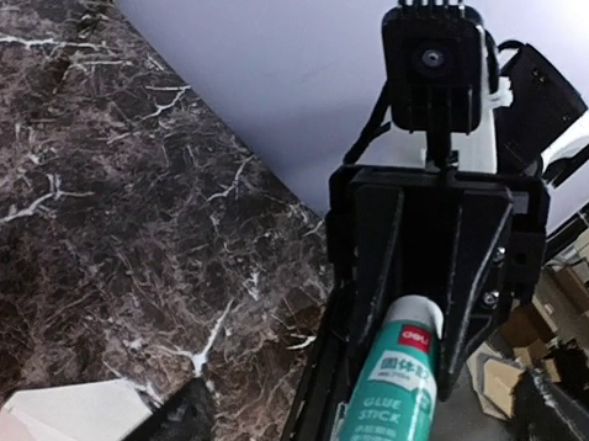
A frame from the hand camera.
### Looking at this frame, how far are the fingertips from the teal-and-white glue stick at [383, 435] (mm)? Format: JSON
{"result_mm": 10}

